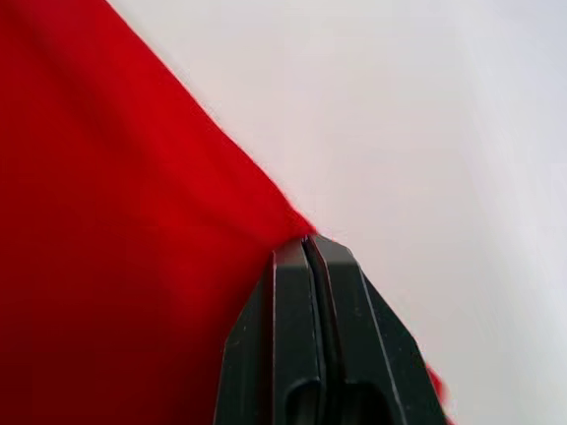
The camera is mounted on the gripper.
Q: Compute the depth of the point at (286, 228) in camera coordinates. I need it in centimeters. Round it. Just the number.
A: 10
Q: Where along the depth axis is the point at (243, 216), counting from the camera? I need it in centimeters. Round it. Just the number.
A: 9
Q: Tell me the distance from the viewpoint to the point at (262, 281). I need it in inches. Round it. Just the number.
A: 3
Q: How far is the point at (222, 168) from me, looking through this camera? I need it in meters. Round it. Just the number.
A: 0.10
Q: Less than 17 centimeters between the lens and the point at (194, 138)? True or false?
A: True
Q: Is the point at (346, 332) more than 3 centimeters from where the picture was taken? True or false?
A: True
